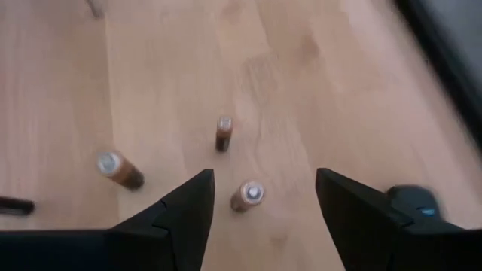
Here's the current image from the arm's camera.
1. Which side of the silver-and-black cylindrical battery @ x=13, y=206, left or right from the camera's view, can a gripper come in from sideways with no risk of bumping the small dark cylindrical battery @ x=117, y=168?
Left
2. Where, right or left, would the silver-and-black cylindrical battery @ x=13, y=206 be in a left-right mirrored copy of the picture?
Right
